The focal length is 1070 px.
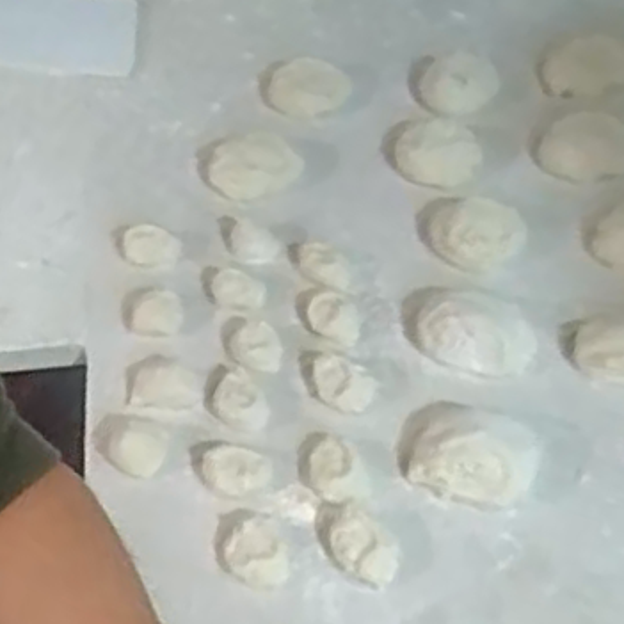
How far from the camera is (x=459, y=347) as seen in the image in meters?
0.82

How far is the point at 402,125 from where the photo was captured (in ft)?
3.31

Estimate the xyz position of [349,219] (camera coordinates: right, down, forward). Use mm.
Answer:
(31, -79, 919)

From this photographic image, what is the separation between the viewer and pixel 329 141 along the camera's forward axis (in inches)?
39.99

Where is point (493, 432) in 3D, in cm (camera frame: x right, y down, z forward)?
(12.0, 8.0, 75.9)

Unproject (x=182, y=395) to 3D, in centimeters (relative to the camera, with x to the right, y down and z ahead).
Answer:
(-9.7, 6.2, 80.0)

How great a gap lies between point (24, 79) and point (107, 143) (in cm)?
13.8

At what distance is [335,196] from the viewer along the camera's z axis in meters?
0.93

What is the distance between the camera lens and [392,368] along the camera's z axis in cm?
82.8

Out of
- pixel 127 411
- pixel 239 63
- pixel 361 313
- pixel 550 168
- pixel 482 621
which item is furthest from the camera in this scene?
pixel 239 63

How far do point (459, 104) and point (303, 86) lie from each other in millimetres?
147

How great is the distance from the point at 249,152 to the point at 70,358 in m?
0.25

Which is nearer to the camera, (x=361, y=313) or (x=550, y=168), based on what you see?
(x=361, y=313)

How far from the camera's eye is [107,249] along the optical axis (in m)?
0.91

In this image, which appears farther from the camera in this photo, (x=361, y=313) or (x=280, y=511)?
(x=361, y=313)

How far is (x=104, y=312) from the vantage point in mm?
874

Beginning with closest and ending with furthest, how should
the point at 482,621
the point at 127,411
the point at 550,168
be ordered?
the point at 482,621 → the point at 127,411 → the point at 550,168

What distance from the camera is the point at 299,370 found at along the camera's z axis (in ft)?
2.73

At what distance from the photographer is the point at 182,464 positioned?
778 mm

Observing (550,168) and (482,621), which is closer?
(482,621)

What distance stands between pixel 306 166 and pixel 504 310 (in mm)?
255

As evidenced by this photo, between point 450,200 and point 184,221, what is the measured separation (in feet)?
0.76

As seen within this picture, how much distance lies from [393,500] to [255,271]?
0.767 feet
